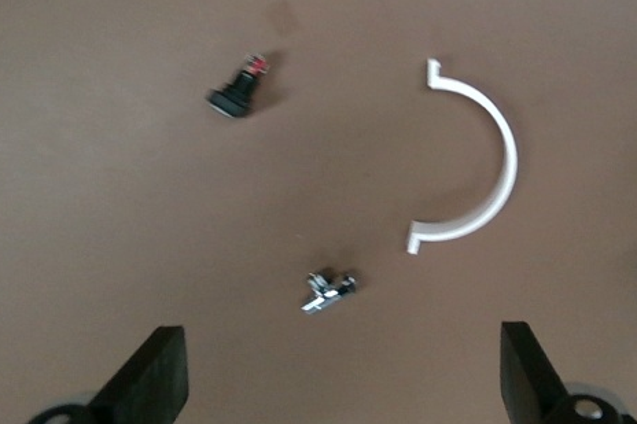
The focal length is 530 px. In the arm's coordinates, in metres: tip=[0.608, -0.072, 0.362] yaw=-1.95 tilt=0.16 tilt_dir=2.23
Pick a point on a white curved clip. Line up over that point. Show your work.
White curved clip: at (448, 231)
Where the gripper would land: (401, 112)
Gap right in the image ≈ 0.046 m
Gap up in the image ≈ -0.120 m
Image right, in the arm's axes = (cos(yaw), sin(yaw)) = (cos(-1.95), sin(-1.95)) = (-0.370, -0.929)
Image up, in the arm's axes = (-sin(yaw), cos(yaw)) = (0.929, -0.370)
Move = gap right × image right + gap up × image up = 0.046 × (-0.370, -0.929) + (-0.120) × (0.929, -0.370) = (-0.129, 0.002) m
Goal = tip + move = (0.608, -0.072) + (-0.129, 0.002) = (0.479, -0.070) m
Distance to move = √((-0.129)² + 0.002²) = 0.129 m
Lined up before moving (within 0.02 m)? 0.129 ≥ 0.02, so no
